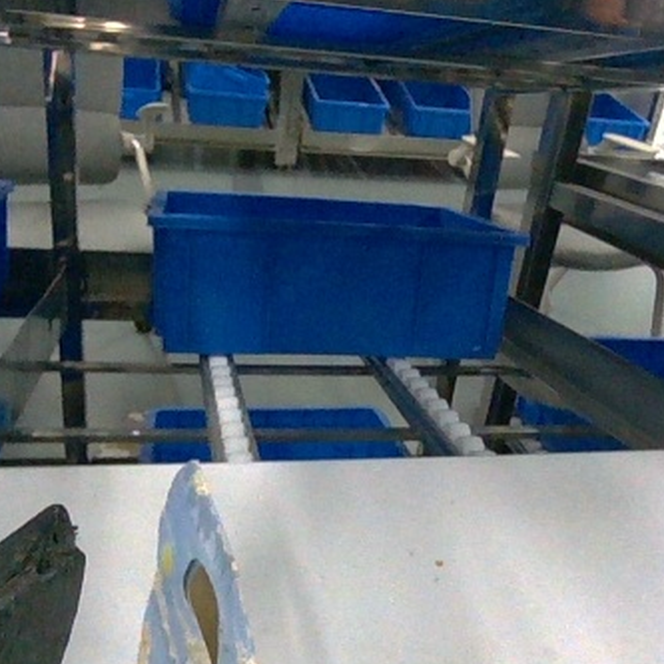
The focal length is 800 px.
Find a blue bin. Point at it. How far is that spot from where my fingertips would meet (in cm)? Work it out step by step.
Where the fingertips would meet: pixel (416, 534), depth ≈ 10.1 cm
Blue bin: pixel (256, 276), depth ≈ 96.9 cm
Forward = object depth - fingertip depth = 96.9 - 10.1 = 86.8 cm
Right of the fingertips ≈ -11.7 cm
Down from the fingertips ≈ -11.7 cm
Straight-line distance = √(forward² + right² + down²) = √(86.8² + (-11.7)² + (-11.7)²) = 88.4 cm
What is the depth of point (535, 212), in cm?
126.4
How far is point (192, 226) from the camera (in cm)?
92.9
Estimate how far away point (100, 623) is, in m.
0.44
